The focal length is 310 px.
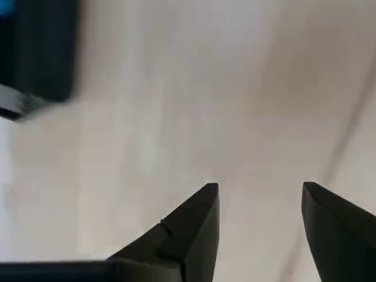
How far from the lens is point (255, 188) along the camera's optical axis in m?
0.17

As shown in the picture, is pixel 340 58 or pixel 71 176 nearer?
pixel 340 58

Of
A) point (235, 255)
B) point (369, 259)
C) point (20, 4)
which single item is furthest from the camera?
point (235, 255)

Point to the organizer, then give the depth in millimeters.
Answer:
[5,38], 176 millimeters

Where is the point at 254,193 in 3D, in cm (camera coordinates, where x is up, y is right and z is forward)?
(-3.1, 3.9, 17.6)

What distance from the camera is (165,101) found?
0.17m

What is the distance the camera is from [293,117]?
0.499 feet

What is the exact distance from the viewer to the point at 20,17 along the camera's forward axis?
0.558 ft

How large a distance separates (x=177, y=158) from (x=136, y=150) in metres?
0.03

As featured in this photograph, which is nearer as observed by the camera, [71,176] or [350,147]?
[350,147]

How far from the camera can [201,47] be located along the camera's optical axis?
0.15m

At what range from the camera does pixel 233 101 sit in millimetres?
158

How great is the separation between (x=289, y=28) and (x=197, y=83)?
0.05 m

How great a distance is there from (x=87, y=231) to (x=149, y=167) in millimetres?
74

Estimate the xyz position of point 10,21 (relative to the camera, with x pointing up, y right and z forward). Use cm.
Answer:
(6.3, -9.1, 17.2)

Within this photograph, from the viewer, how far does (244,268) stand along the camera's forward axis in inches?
7.84

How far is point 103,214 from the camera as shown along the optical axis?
21.3 centimetres

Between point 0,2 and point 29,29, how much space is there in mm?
18
